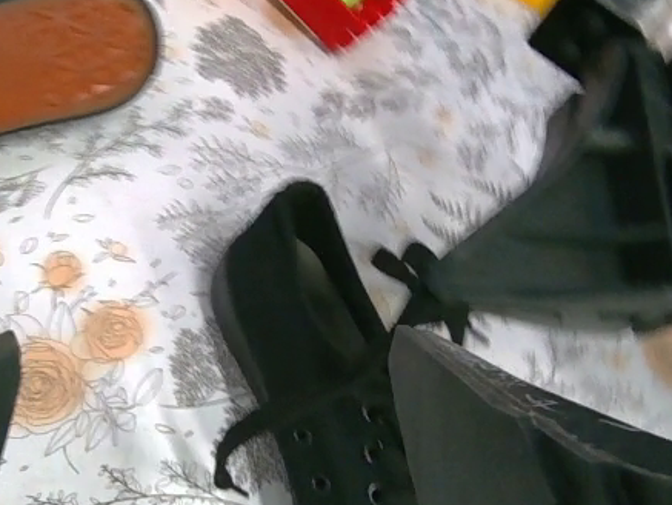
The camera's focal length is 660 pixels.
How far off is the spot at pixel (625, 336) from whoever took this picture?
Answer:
About 429 millimeters from the camera.
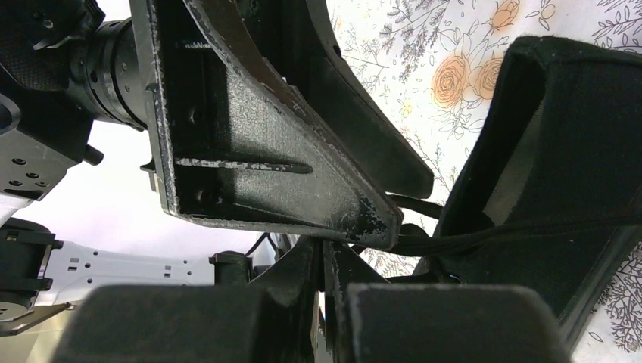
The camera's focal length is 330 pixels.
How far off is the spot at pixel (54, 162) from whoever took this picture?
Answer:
About 188 millimeters from the camera.
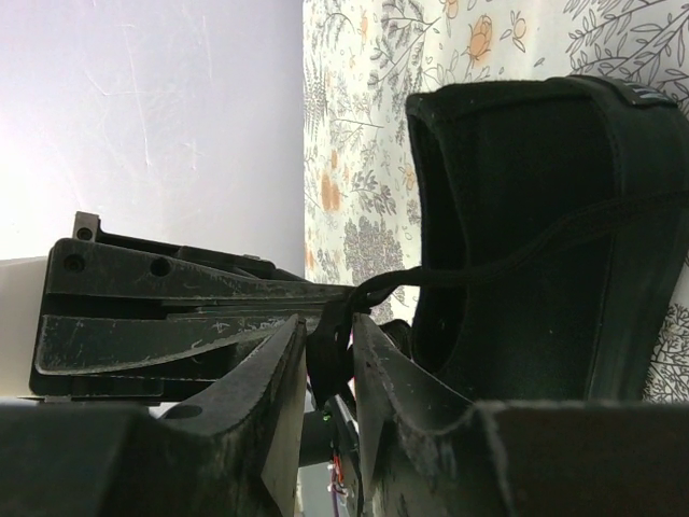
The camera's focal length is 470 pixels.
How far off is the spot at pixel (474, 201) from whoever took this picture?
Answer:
About 130 millimeters from the camera.
